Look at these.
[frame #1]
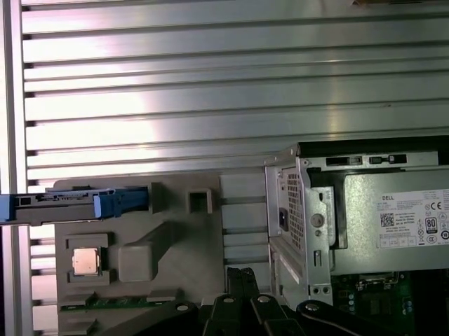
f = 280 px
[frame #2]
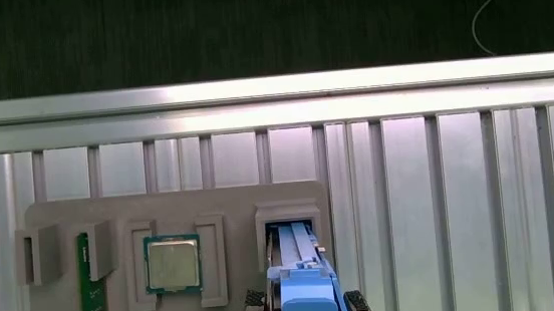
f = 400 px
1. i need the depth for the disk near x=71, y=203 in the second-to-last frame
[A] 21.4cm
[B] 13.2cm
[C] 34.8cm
A
